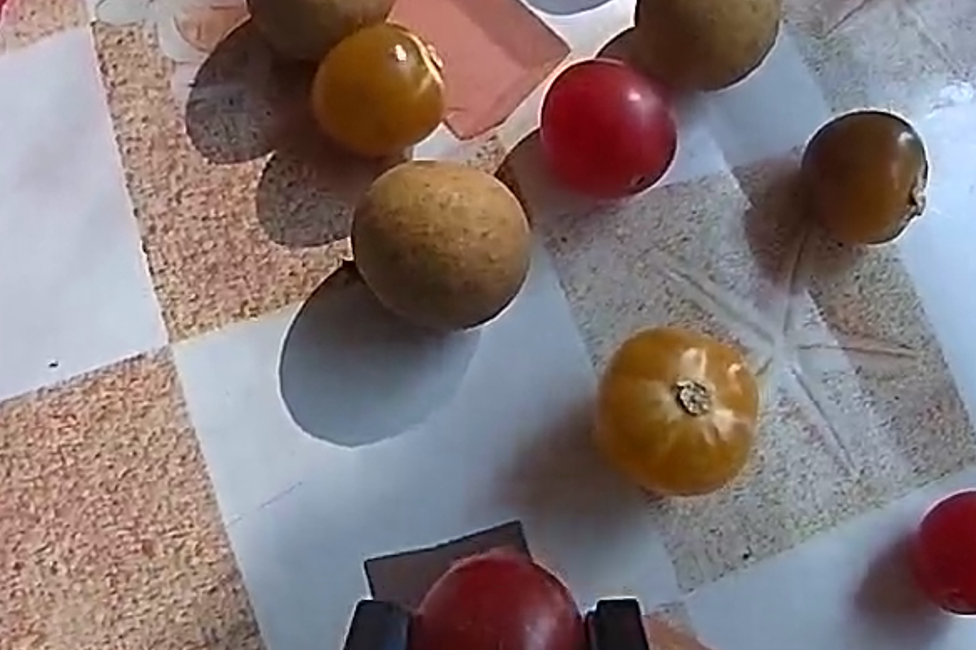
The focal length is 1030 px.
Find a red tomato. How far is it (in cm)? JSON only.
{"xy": [605, 117], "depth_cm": 16.0}
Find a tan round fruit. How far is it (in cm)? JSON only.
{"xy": [438, 239], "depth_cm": 14.7}
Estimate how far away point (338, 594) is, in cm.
15.4
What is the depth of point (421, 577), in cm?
15.6
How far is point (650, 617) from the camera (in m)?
0.16
